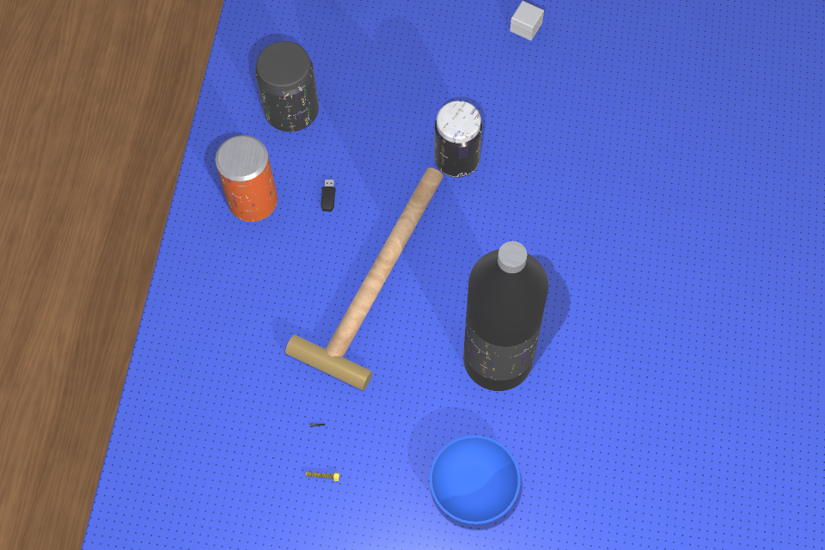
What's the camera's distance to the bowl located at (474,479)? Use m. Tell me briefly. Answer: 1.6 metres, roughly.
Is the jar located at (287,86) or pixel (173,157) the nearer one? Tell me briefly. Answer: The jar located at (287,86), I think.
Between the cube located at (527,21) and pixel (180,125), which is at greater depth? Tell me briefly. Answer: Pixel (180,125), I'd say.
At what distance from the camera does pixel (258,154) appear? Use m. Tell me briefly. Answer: Estimated at 1.6 metres.
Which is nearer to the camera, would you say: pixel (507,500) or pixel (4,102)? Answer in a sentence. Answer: The nearer one is pixel (507,500).
